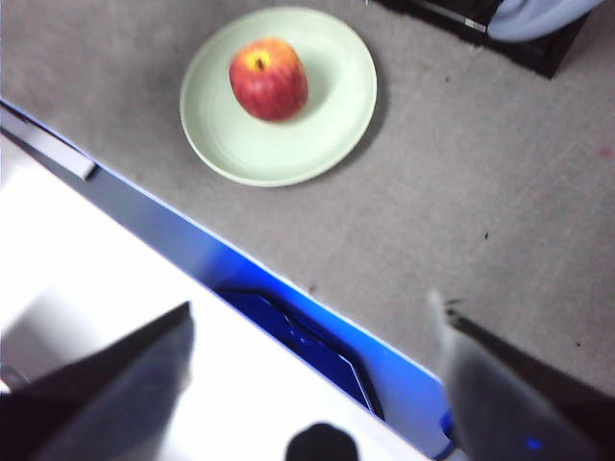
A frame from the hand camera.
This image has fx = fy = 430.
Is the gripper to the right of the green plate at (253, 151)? yes
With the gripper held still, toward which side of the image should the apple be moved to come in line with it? right
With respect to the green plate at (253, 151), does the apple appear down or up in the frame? up
